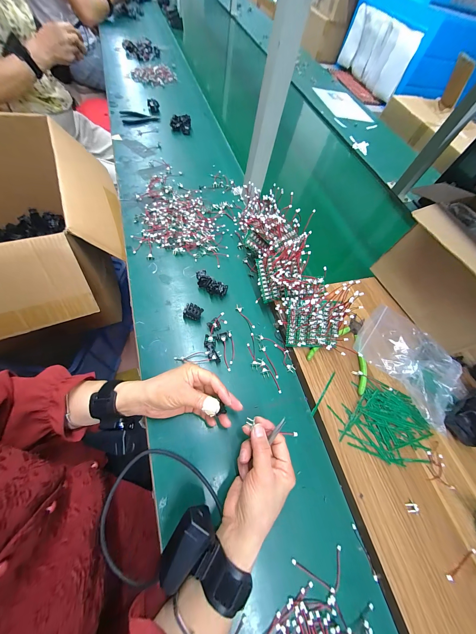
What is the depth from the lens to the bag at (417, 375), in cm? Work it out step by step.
Edges: (367, 318), (453, 404)
Actual size across the view ≈ 21.0 cm
Size in pixels = √((453 − 367)² + (404 − 318)²) = 122 px
Focal length ≈ 220 px
Distance from the camera = focal length × actual size ÷ size in pixels = 220 × 21.0 ÷ 122 = 37.9 cm
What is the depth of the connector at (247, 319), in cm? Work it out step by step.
Edges: (235, 305), (255, 327)
Actual size across the view ≈ 5.7 cm
Size in pixels = √((255 − 235)² + (327 − 305)²) = 30 px
Distance from the camera = focal length × actual size ÷ size in pixels = 220 × 5.7 ÷ 30 = 41.8 cm
